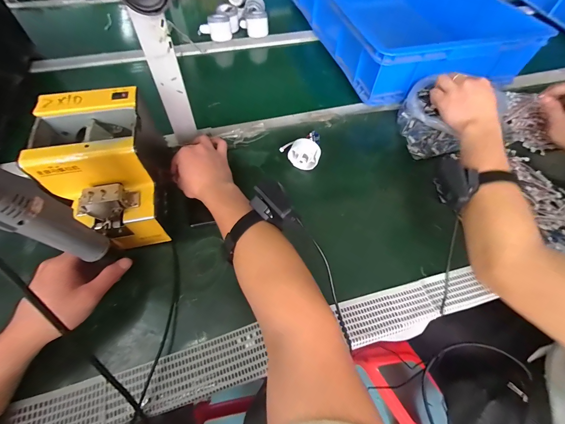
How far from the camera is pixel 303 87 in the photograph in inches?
34.56

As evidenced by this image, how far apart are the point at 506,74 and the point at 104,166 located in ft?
2.809

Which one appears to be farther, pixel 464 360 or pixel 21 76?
pixel 21 76

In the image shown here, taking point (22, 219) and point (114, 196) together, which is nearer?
point (22, 219)

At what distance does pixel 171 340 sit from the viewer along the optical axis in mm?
341

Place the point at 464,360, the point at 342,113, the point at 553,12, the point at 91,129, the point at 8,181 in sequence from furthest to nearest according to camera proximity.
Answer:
1. the point at 553,12
2. the point at 342,113
3. the point at 464,360
4. the point at 91,129
5. the point at 8,181

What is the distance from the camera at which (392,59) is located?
0.502 m

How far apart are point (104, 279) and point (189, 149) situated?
211mm

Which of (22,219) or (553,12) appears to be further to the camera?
(553,12)

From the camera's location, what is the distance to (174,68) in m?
0.389

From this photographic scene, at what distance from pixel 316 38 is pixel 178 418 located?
95.4 cm

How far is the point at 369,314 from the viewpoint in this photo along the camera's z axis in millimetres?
365

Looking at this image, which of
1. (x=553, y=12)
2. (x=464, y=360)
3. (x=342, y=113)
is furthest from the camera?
(x=553, y=12)

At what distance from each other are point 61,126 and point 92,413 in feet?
1.162

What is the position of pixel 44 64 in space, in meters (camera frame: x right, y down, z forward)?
(-0.601, -0.373, 0.661)

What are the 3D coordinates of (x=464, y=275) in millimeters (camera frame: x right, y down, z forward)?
(280, 97, 403)

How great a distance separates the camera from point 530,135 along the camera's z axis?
561 millimetres

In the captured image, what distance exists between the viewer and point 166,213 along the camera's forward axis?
1.276 ft

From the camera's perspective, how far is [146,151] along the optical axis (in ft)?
1.185

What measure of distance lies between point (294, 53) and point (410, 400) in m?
1.207

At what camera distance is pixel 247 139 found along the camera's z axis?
51.3 centimetres

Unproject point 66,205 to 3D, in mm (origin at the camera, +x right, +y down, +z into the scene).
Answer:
(-211, -7, 256)

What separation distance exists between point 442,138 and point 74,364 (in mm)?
689
